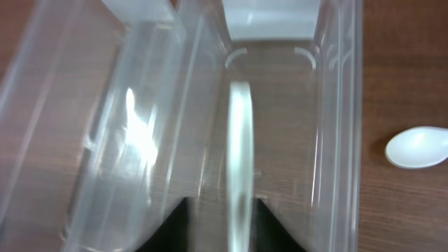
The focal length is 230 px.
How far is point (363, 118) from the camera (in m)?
0.217
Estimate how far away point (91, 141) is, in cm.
29.1
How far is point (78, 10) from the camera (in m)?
0.364
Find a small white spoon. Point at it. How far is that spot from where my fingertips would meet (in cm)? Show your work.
Where the fingertips would meet: pixel (221, 208), depth ≈ 9.5 cm
Small white spoon: pixel (417, 147), depth ≈ 19.9 cm
Forward = object depth - fingertip depth = 19.9 - 9.5 = 10.4 cm
Right of the fingertips ≈ 17.3 cm
Down from the fingertips ≈ -1.5 cm
Straight-line distance = √(forward² + right² + down²) = √(10.4² + 17.3² + (-1.5)²) = 20.2 cm
